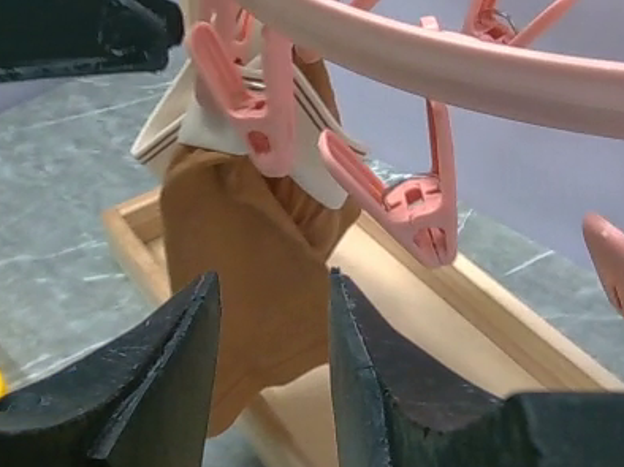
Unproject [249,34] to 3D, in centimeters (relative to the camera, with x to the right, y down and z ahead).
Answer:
(-2.2, -7.1, 22.0)

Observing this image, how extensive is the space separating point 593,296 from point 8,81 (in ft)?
1.860

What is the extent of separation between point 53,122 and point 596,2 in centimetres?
61.0

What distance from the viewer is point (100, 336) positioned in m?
0.540

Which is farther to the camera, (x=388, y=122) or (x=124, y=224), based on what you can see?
(x=388, y=122)

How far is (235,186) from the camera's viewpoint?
0.261m

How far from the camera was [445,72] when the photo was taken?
0.440 feet

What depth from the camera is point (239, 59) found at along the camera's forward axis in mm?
216

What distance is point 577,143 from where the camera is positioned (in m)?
0.572

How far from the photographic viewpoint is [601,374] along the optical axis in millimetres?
474

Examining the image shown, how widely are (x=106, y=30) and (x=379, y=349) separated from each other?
0.374ft

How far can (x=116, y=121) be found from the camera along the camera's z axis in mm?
764

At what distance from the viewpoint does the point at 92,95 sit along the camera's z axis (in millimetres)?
803

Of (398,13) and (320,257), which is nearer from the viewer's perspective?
(320,257)

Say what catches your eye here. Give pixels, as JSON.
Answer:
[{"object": "ring", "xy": [487, 73]}]

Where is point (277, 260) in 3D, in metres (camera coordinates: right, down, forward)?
(-0.017, 0.013, 0.303)

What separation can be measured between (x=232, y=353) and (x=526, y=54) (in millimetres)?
247

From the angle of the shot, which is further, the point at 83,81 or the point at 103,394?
the point at 83,81
